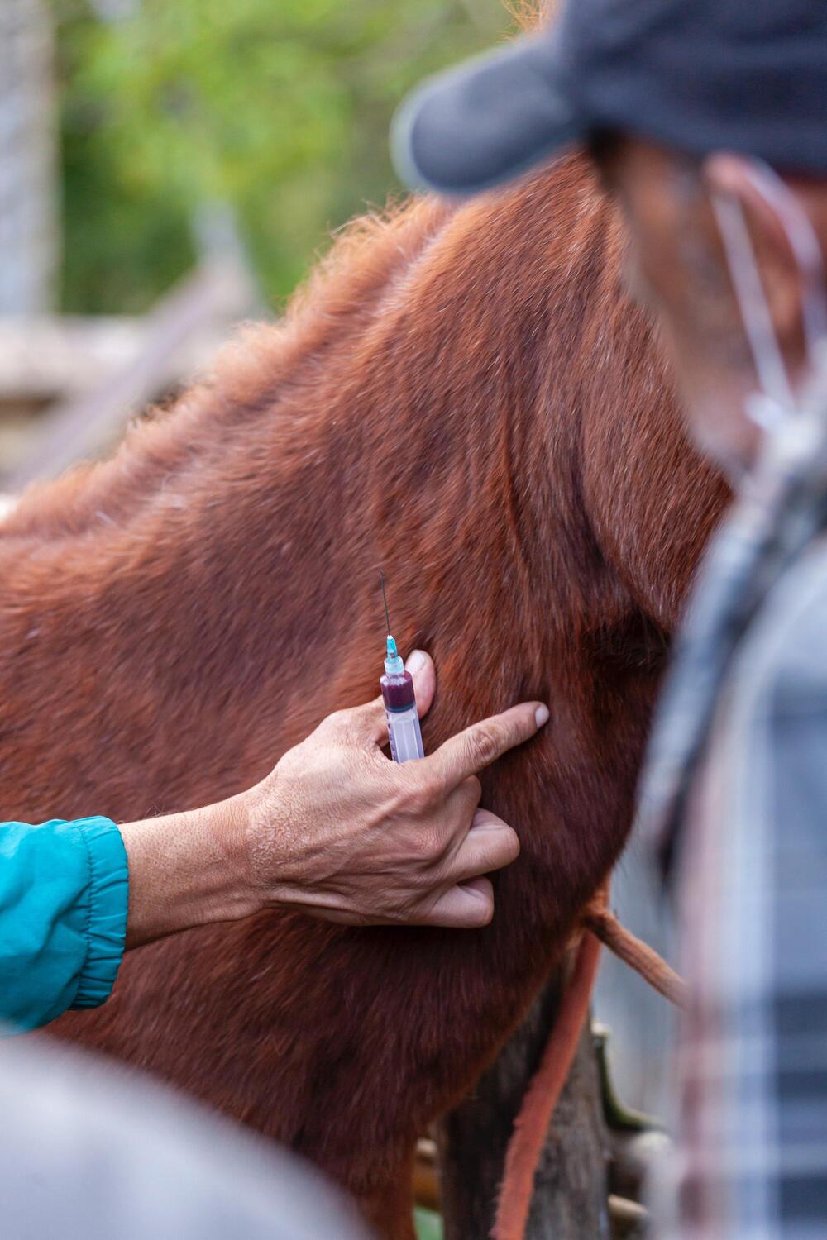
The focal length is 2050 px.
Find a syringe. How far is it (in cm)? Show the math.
Pixel: (399, 699)
Opposite edges: (382, 573), (409, 759)
Size in pixels = √((409 − 382)² + (759 − 573)²) = 188 px
Actual size ≈ 10.1 cm
Distance from the camera = focal length × actual size / size in pixels = 2050 × 10.1 / 188 = 110.1 cm
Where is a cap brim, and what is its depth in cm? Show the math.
Pixel: (485, 121)
Opposite edges: (396, 165), (561, 81)
Size in pixels = √((561 − 396)² + (165 − 81)²) = 185 px
Actual size ≈ 7.5 cm
Distance from the camera = focal length × actual size / size in pixels = 2050 × 7.5 / 185 = 83.1 cm
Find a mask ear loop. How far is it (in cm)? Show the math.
Pixel: (754, 317)
Opposite edges: (724, 195), (779, 423)
Size in pixels = √((779 − 724)² + (423 − 195)²) = 235 px
Actual size ≈ 8.6 cm
Distance from the camera = focal length × actual size / size in pixels = 2050 × 8.6 / 235 = 75.0 cm
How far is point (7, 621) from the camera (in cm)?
128.3
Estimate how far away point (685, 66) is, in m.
0.744
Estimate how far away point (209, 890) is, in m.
1.106
